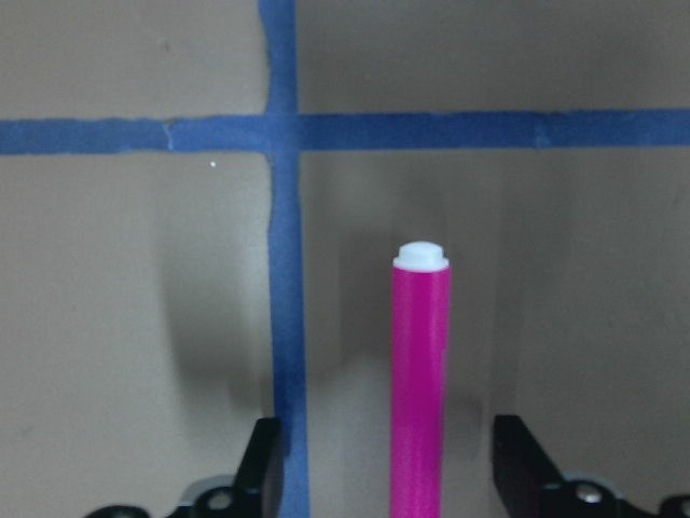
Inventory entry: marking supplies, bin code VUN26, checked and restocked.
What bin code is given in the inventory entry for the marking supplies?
VUN26

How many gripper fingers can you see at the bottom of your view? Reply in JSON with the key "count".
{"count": 2}

Tell me the distance from the viewpoint to the pen at (421, 378). A rough figure will do.
143 millimeters

Under 80 millimeters from the camera, the point at (38, 382)?
No

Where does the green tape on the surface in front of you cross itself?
The tape is blue, not green, and its strips cross in the upper left part of the view.

I'm checking: the point at (368, 496) further than 87 millimeters from the camera?
Yes

Quick one: depth of the point at (650, 149)? A rough figure will do.
138 millimeters

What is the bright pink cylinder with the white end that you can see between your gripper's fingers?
A marker pen

